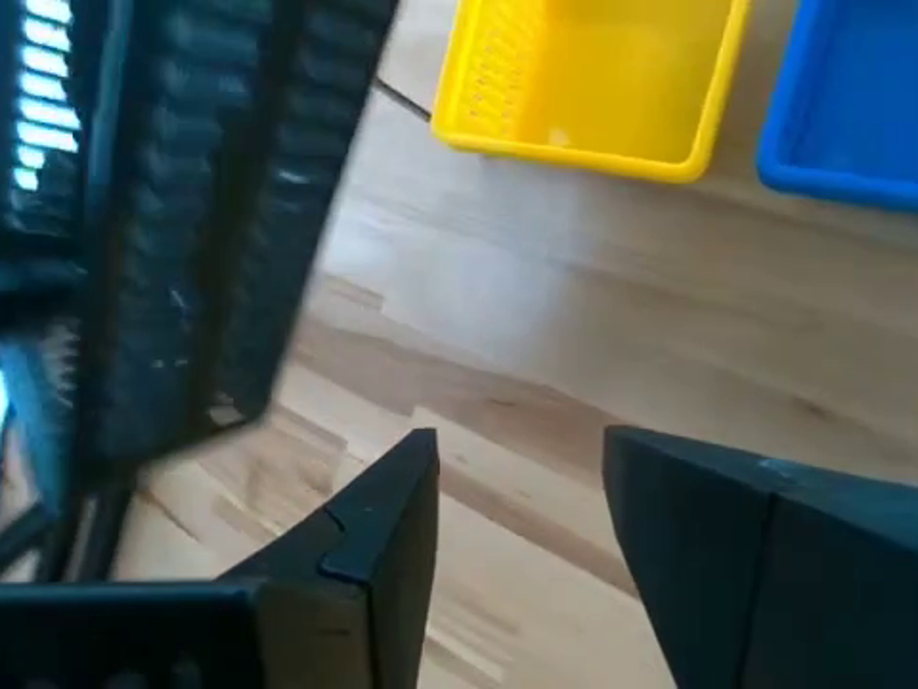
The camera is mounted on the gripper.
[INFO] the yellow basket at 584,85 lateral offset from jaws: 54 millimetres right
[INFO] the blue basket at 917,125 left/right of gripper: right
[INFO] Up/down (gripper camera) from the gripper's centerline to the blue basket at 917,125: up
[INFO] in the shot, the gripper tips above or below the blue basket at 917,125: below
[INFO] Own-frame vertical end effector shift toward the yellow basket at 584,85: up
